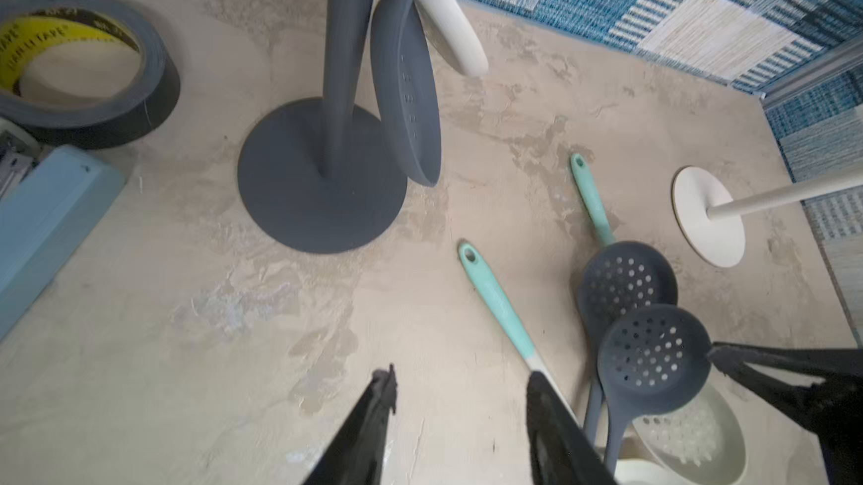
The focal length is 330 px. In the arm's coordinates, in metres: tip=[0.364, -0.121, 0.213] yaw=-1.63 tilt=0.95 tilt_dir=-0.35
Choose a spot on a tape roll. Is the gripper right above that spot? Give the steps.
Tape roll: pixel (124, 111)
Where the gripper would land: (368, 367)
Offset right in the picture ≈ -0.185 m
Offset up in the picture ≈ 0.151 m
Picture right, in the arm's axes = (cos(yaw), sin(yaw)) = (cos(-1.63), sin(-1.63)) = (-0.059, -0.998)
Picture up, in the arm's axes = (-sin(yaw), cos(yaw)) = (0.998, -0.059)
Move = offset right × picture right + offset up × picture up = -0.185 × (-0.059, -0.998) + 0.151 × (0.998, -0.059) = (0.162, 0.176) m
Target = tip + move = (0.364, -0.121) + (0.162, 0.176) = (0.526, 0.055) m
Distance to move = √(0.162² + 0.176²) = 0.239 m
Lined up (within 0.02 m)? 0.239 ≥ 0.02, so no
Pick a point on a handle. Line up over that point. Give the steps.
Handle: pixel (577, 163)
Where the gripper would land: (368, 367)
Offset right in the picture ≈ 0.230 m
Offset up in the picture ≈ 0.215 m
Picture right, in the arm's axes = (cos(yaw), sin(yaw)) = (cos(-1.63), sin(-1.63)) = (-0.059, -0.998)
Picture up, in the arm's axes = (-sin(yaw), cos(yaw)) = (0.998, -0.059)
Move = offset right × picture right + offset up × picture up = 0.230 × (-0.059, -0.998) + 0.215 × (0.998, -0.059) = (0.201, -0.242) m
Target = tip + move = (0.364, -0.121) + (0.201, -0.242) = (0.565, -0.363) m
Distance to move = √(0.201² + (-0.242)²) = 0.315 m
Lined up before moving (within 0.02 m)? 0.315 ≥ 0.02, so no
